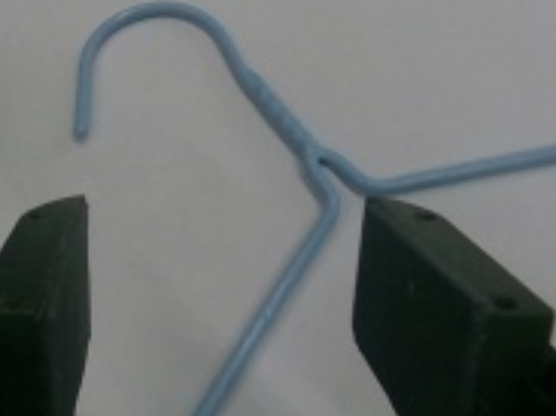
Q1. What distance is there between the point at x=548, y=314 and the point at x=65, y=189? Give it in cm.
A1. Approximately 14.8 cm

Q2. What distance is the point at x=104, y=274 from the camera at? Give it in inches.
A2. Approximately 7.0 in

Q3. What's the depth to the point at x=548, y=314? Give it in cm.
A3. Approximately 7.6 cm

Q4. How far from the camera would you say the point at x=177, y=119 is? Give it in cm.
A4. Approximately 20.3 cm

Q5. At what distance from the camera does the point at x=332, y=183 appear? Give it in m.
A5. Approximately 0.194 m

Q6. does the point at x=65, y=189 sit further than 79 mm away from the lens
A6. Yes

